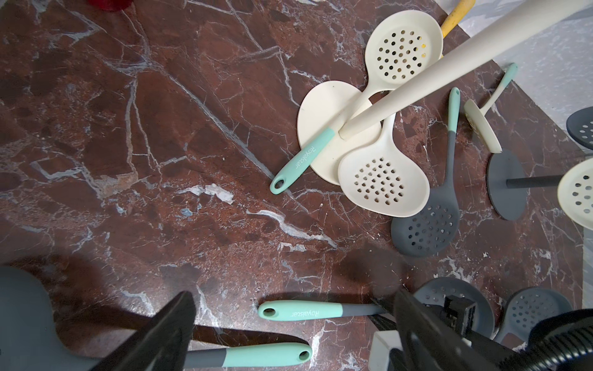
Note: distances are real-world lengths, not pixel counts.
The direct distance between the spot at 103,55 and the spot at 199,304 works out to 25 cm.
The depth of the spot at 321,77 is 29 cm.
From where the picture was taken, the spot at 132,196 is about 20 cm away.
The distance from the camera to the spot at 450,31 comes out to 41 cm.
